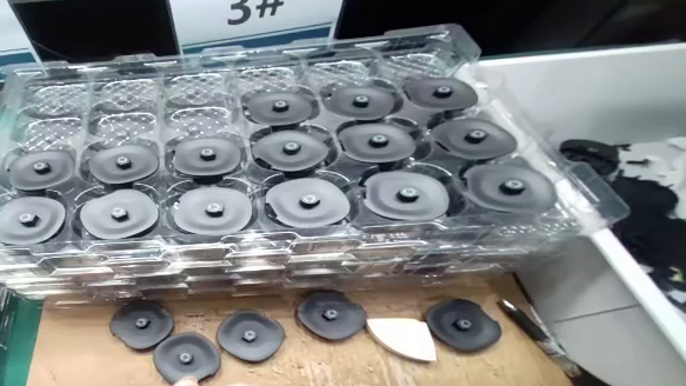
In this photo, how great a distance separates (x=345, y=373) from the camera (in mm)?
337

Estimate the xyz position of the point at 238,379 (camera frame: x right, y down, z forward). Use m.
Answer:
(-0.084, 0.227, 0.300)

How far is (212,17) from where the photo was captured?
0.511 metres

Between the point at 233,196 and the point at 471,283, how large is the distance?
0.952 ft

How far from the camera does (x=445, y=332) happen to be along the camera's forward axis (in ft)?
1.258

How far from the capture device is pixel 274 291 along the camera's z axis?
35.9 cm

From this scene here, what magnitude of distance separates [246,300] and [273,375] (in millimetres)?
99

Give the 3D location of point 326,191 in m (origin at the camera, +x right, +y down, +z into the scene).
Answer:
(-0.013, -0.001, 0.314)

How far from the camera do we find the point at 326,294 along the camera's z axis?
37.8 cm

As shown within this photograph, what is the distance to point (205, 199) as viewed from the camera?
0.927ft

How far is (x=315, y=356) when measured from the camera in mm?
338

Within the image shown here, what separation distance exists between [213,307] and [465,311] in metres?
0.247

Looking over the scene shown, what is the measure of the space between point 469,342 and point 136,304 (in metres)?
0.321

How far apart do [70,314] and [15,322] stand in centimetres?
6.3

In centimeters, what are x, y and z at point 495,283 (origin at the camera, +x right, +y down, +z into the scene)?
(15.1, 12.9, 45.4)

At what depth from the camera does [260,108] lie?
1.244 ft

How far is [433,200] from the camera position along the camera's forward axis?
331 mm
